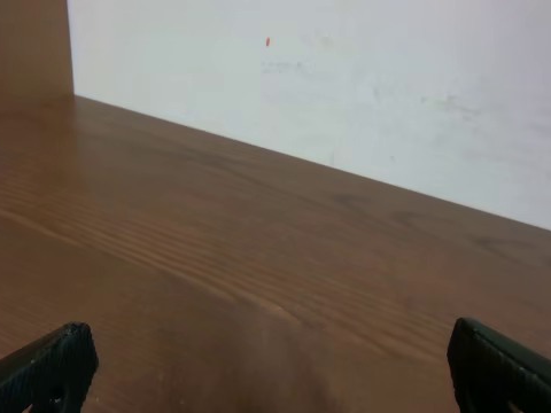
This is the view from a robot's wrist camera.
Is the camera more than 200 millimetres away from the spot at pixel (101, 361)? (yes/no)
Yes.
how far away is the spot at pixel (499, 228) from the camera in this shot
549 millimetres.
Distance of the spot at pixel (288, 23) from the lens?
534 millimetres.
Given the spot at pixel (497, 361) and the spot at pixel (536, 90), return the one closer to the camera.
The spot at pixel (497, 361).
The spot at pixel (156, 166) — depth?
512 millimetres.
Find the distance between the spot at pixel (156, 166) and the spot at pixel (499, 228).
500 millimetres.
Give the depth of the spot at pixel (434, 86) relative to the camera.
523 millimetres.
how far between the spot at pixel (434, 86) and the spot at pixel (497, 361)
519 millimetres.
